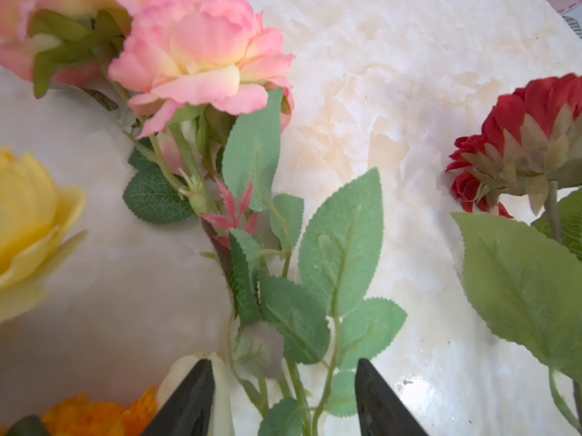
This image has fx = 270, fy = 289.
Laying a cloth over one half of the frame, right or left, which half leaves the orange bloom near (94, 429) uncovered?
right
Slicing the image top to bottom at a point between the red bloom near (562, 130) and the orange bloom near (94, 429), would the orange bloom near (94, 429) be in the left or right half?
left
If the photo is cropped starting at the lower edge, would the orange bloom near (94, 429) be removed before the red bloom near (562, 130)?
yes
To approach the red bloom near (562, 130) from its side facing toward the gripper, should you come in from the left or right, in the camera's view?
left
